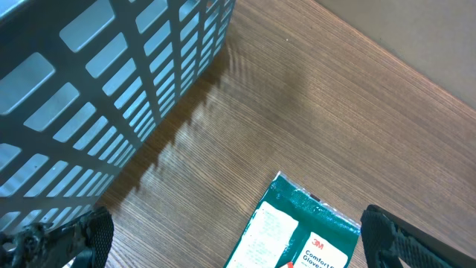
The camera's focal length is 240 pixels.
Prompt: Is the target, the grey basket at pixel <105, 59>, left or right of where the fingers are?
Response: left

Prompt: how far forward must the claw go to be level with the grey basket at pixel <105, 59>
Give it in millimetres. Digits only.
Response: 61

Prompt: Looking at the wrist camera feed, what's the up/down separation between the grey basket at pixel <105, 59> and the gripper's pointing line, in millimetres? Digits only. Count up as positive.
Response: 52

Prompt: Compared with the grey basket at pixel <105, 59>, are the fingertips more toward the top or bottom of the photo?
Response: bottom

